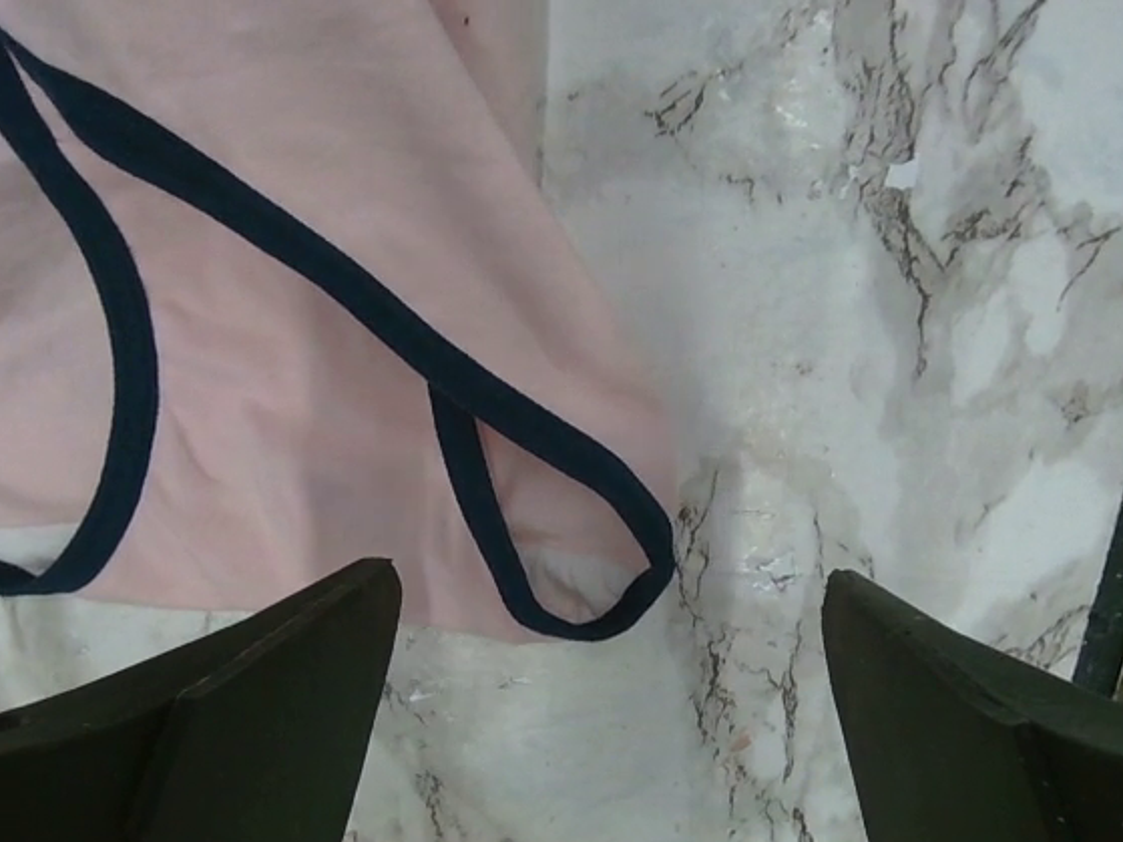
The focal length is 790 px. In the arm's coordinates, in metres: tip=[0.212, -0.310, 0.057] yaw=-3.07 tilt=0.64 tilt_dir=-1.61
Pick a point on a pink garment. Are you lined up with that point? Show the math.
Pink garment: pixel (298, 467)
Where the gripper would land if lowered straight down: (596, 533)
Gap right in the image ~ -0.067 m
Gap up in the image ~ 0.017 m
Image right, in the arm's axes = (cos(yaw), sin(yaw)) = (cos(-3.07), sin(-3.07)) = (-0.997, -0.072)
Image up, in the arm's axes = (-sin(yaw), cos(yaw)) = (0.072, -0.997)
Move = gap right * image right + gap up * image up = -0.067 * (-0.997, -0.072) + 0.017 * (0.072, -0.997) = (0.068, -0.012) m
Target = tip + move = (0.212, -0.310) + (0.068, -0.012) = (0.280, -0.322) m
Distance to move = sqrt(0.068**2 + (-0.012)**2) = 0.069 m
Lined up (within 0.02 m)? 0.069 >= 0.02, so no
